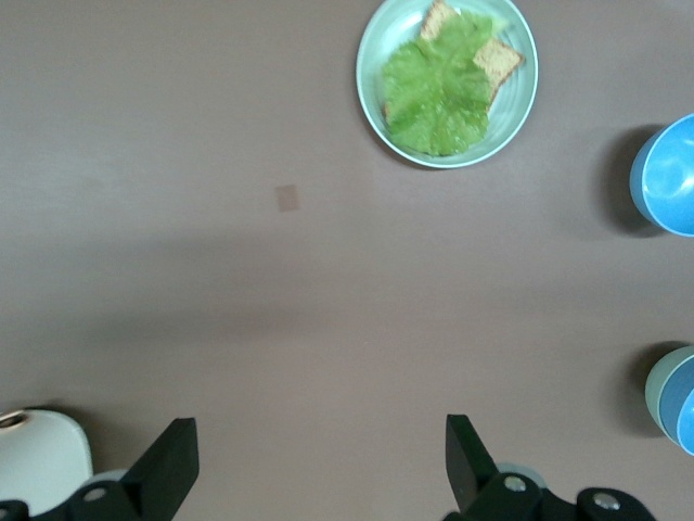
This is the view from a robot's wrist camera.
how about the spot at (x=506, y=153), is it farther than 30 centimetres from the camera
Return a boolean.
True
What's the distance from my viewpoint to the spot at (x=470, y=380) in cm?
54.0 centimetres
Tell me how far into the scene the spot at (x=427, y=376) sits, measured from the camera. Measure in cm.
53.7 centimetres
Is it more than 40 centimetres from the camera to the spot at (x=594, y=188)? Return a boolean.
True
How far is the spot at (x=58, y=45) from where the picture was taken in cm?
45.6 centimetres
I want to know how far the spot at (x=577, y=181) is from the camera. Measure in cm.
50.1 centimetres
